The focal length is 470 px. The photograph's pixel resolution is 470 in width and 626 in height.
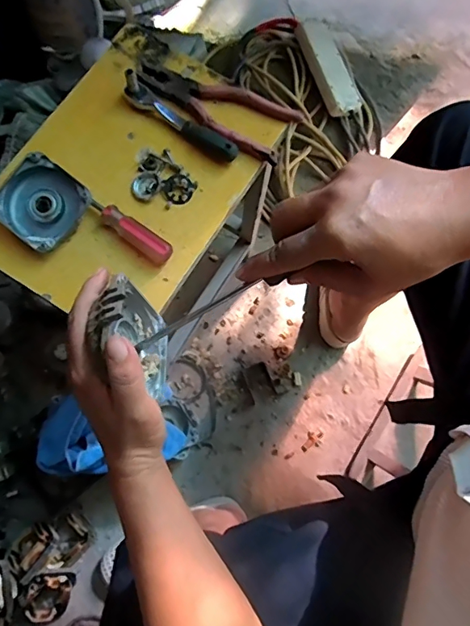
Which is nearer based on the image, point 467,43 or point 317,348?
point 317,348

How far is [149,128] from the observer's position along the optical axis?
1.755 feet

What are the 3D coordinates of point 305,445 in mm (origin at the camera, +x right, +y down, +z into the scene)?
(132, 248, 873)

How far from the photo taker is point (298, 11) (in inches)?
45.39

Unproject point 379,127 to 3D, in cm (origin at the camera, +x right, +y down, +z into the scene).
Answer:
(31.8, -40.8, 102.9)

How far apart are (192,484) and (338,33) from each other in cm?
105.5

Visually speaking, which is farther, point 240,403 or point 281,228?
point 240,403

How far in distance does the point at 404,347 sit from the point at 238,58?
0.711 m

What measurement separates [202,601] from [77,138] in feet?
1.565

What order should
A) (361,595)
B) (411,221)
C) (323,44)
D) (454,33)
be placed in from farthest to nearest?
(454,33), (323,44), (361,595), (411,221)

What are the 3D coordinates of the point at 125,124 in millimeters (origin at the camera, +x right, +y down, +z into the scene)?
(-126, -217, 536)

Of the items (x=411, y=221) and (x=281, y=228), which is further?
(x=281, y=228)

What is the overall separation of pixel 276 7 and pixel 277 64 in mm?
209

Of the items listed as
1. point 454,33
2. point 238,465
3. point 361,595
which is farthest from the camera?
point 454,33

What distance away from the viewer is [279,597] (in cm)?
40.9

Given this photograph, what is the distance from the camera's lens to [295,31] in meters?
1.035

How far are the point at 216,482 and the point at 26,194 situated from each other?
0.600m

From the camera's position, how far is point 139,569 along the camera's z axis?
346 millimetres

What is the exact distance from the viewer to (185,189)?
1.691ft

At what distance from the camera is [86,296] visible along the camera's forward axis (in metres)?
0.345

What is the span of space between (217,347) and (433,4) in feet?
3.200

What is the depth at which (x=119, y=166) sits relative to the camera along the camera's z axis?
0.528m

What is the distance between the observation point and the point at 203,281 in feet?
3.130
